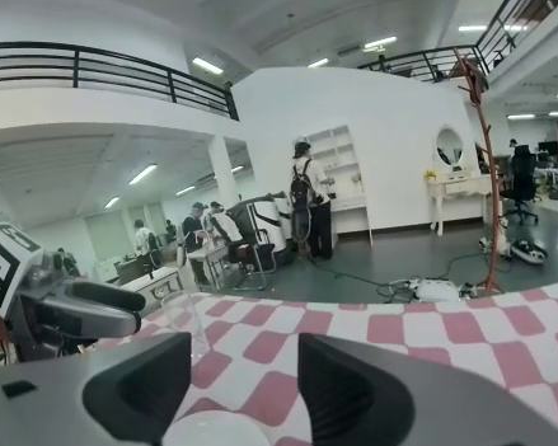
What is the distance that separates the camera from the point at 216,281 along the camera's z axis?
2802mm

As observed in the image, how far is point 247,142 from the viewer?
3.937 metres

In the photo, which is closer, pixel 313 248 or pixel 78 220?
pixel 313 248

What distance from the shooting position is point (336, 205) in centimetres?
300.2

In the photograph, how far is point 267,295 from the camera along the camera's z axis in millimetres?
2019

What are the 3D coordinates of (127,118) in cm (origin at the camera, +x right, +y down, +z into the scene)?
(-175.9, -133.3, 175.7)

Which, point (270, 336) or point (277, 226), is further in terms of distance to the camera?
point (277, 226)

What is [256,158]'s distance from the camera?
12.852 feet

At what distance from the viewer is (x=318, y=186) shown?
2.598m

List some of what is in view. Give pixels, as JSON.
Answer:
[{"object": "glass", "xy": [190, 318]}]

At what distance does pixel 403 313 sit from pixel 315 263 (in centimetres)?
234.4

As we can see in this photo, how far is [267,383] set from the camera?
9.23 inches

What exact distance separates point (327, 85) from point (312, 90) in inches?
11.00

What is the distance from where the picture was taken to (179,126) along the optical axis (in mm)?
2466

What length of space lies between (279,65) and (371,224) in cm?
619.3

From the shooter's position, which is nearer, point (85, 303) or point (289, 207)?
point (85, 303)

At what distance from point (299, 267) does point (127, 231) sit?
5.020m

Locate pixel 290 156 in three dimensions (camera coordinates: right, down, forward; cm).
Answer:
(23.2, -123.5, 357.3)
